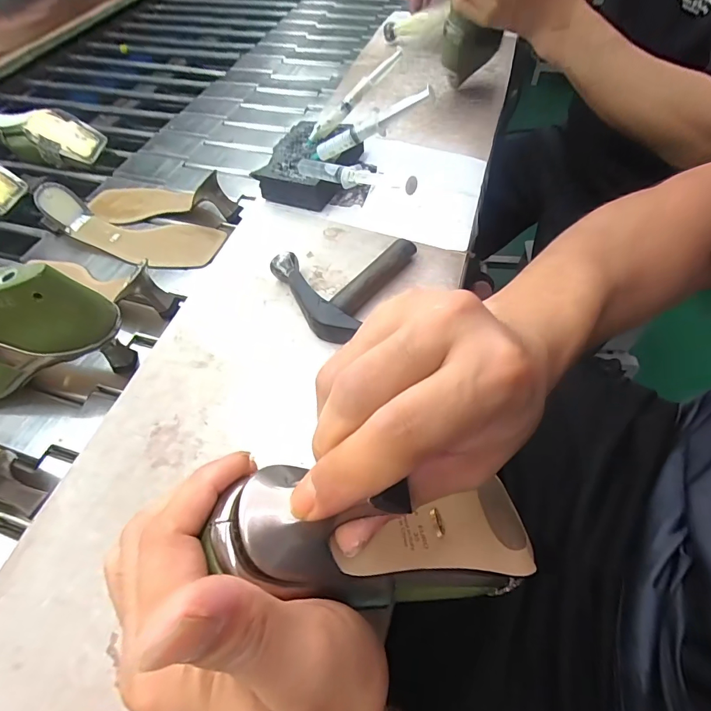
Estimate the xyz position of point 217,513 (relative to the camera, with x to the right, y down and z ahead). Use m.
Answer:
(-0.055, 0.062, 0.165)

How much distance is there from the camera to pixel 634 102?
0.453m

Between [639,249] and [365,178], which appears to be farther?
[365,178]

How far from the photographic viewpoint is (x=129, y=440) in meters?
0.319

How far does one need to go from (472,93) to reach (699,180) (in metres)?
0.406

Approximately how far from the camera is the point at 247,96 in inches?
29.81

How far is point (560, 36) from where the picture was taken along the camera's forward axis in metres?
0.434

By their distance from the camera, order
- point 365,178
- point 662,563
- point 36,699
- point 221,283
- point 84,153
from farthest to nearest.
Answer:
point 84,153
point 221,283
point 365,178
point 662,563
point 36,699

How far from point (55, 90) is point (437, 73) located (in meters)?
0.776

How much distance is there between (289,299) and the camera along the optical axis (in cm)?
39.1

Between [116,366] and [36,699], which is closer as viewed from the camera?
[36,699]

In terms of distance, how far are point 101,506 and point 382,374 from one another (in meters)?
0.259

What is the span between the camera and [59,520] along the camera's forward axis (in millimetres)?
289

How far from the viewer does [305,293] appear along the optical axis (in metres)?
0.364

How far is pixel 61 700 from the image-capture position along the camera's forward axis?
23.6 centimetres

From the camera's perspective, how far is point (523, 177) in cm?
81.3

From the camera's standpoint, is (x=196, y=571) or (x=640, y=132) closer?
(x=196, y=571)

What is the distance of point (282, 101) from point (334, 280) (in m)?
0.526

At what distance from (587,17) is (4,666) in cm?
74.2

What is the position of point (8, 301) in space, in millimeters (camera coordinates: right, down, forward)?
(-271, -43, 326)

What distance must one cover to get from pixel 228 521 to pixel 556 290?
203 mm

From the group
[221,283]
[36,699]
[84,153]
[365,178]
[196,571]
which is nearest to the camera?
[196,571]

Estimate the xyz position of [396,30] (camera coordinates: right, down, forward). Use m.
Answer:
(0.070, -0.556, 0.683)
